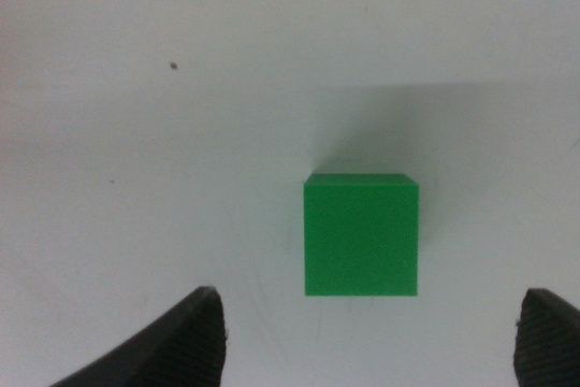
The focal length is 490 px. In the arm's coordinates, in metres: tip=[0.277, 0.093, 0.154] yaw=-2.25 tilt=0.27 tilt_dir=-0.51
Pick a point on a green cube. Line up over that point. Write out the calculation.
Green cube: at (360, 235)
Where the gripper would land: (370, 251)
Gap right in the picture ~ -0.004 m
Gap up in the picture ~ 0.006 m
Picture right, in the arm's axes = (cos(yaw), sin(yaw)) = (cos(-2.25), sin(-2.25)) = (-0.628, -0.778)
Picture up, in the arm's axes = (-sin(yaw), cos(yaw)) = (0.778, -0.628)
Move = gap right * picture right + gap up * picture up = -0.004 * (-0.628, -0.778) + 0.006 * (0.778, -0.628) = (0.007, -0.001) m
Target = tip + move = (0.277, 0.093) + (0.007, -0.001) = (0.284, 0.092) m
Distance to move = sqrt(0.007**2 + (-0.001)**2) = 0.007 m
Lined up before moving (within 0.02 m)? 0.007 < 0.02, so yes
